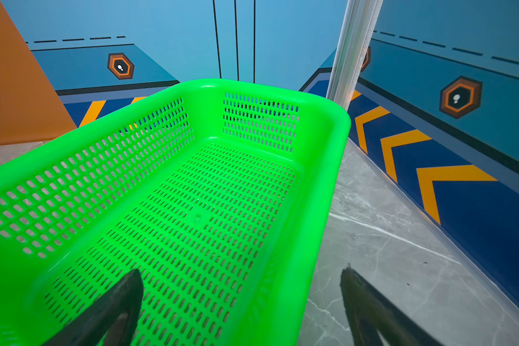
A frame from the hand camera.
the green perforated basket at (332, 150) side relative to gripper (left/right) ... Right.
fingertip advance needed to reach the green perforated basket at (332, 150) ... 10.6 cm.
